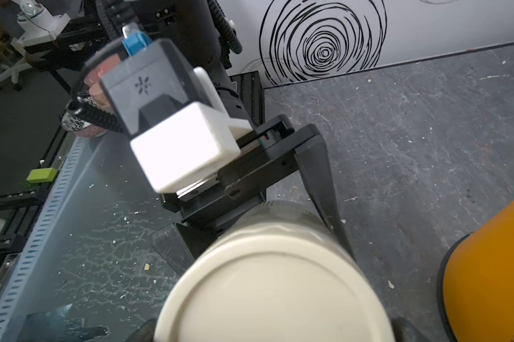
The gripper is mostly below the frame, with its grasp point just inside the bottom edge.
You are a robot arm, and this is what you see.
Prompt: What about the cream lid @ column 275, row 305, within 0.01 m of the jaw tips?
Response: no

